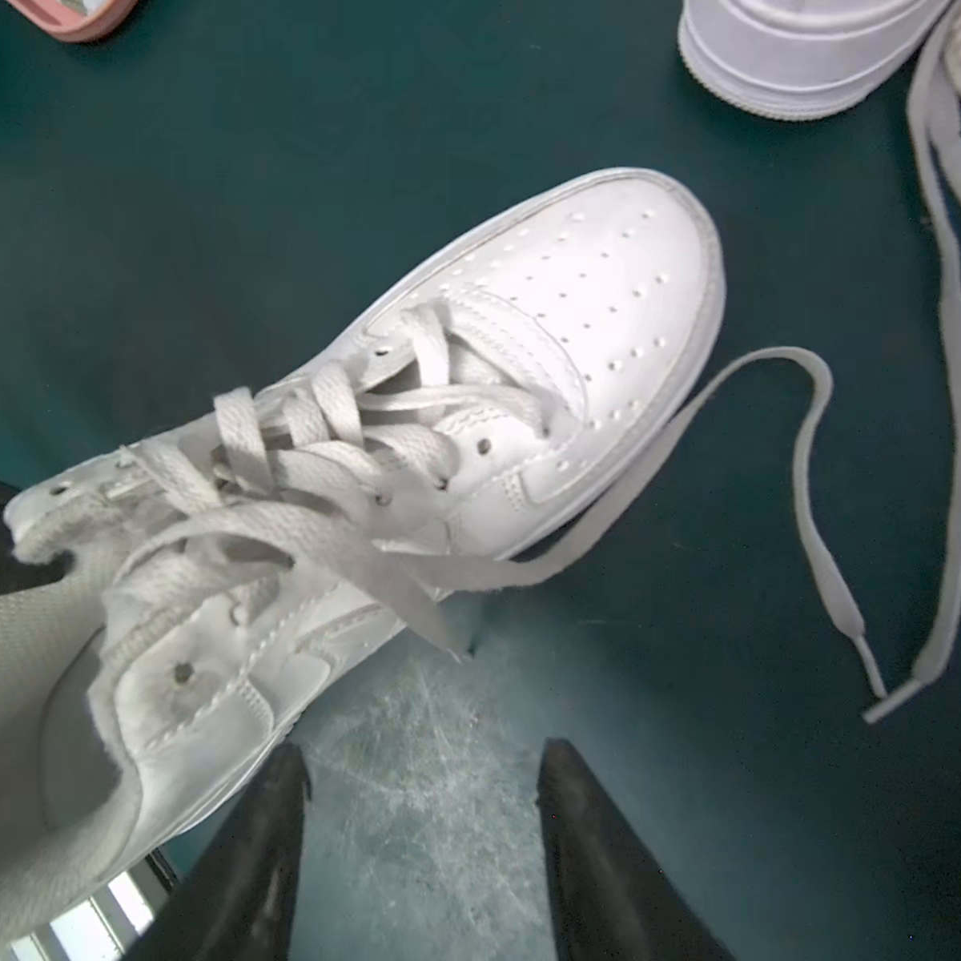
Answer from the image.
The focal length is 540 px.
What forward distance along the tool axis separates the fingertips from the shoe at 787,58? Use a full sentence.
Ignoring sideways offset, the shoe at 787,58 is ahead of the fingertips along the tool axis by 14.3 centimetres.
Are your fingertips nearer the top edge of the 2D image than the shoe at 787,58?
No.
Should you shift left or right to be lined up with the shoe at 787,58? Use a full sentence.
Relative to the gripper, the shoe at 787,58 is on the right.
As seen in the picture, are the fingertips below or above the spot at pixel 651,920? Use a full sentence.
In the picture, the fingertips are above the spot at pixel 651,920.
